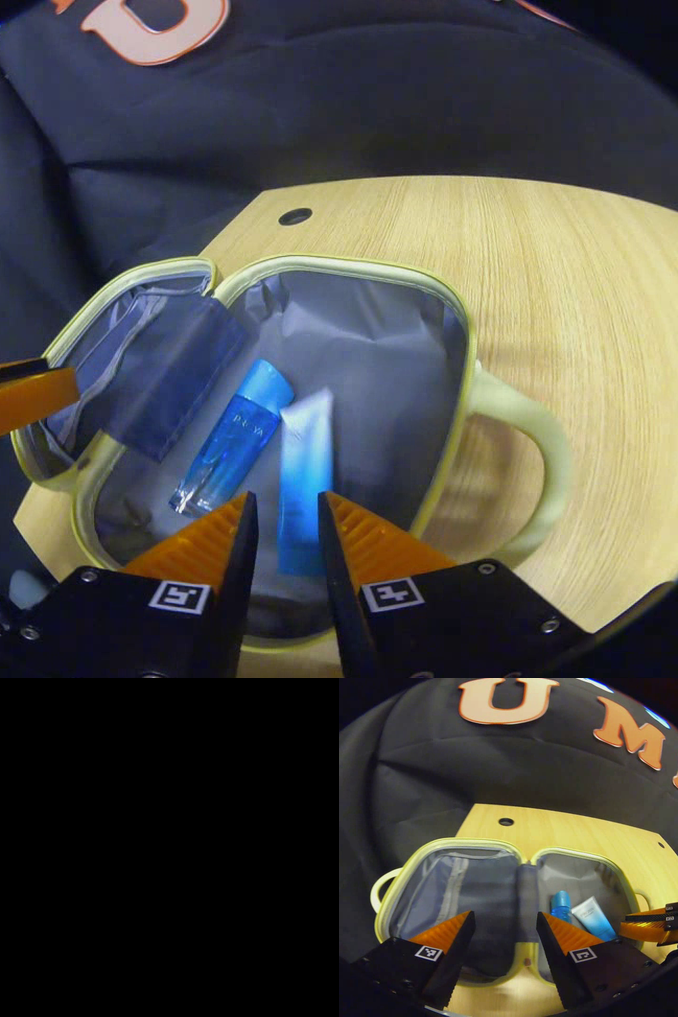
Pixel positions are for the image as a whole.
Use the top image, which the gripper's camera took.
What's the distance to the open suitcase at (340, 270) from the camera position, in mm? 263
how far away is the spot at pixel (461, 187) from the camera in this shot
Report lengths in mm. 418
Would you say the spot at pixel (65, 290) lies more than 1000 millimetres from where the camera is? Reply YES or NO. NO.
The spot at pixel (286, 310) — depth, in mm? 318
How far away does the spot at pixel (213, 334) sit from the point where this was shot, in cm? 26.7
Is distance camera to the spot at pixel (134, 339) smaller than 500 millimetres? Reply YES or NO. YES.
